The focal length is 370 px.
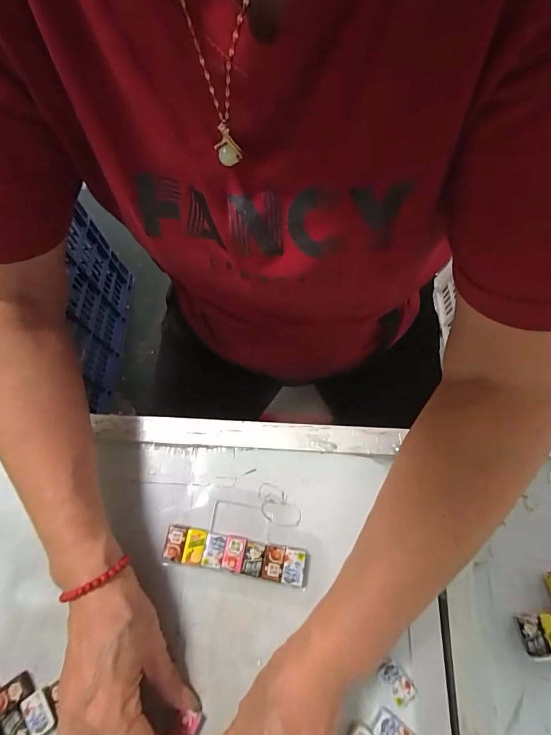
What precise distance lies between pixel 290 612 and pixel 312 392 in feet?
1.040

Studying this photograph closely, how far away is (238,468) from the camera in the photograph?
335 mm

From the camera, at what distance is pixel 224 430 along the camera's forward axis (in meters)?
0.346

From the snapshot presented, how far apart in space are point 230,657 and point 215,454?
0.154 meters

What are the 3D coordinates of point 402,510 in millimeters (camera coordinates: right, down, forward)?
(80, 90, 233)

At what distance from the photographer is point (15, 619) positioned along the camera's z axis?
29.5 centimetres

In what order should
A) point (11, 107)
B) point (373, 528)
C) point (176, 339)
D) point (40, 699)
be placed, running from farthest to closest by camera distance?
point (176, 339) > point (40, 699) > point (373, 528) > point (11, 107)

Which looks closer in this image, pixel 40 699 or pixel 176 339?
pixel 40 699

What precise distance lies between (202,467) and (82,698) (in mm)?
164

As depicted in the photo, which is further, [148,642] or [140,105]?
[148,642]

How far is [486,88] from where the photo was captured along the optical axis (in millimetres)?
149

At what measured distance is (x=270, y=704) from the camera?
225mm

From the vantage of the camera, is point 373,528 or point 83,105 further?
point 373,528

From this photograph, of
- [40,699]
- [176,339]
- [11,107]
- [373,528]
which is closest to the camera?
[11,107]

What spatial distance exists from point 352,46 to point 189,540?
1.092ft

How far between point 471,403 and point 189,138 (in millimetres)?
215

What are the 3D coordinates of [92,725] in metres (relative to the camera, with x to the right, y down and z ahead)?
(-0.108, 0.212, 0.219)

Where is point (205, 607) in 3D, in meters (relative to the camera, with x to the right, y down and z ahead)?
(-0.056, 0.192, 0.296)

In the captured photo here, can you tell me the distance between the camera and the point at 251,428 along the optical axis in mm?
347

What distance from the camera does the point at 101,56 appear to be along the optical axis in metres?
0.175

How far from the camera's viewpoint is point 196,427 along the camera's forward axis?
347 mm

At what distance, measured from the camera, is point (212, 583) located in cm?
30.0

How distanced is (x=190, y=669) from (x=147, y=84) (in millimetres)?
382
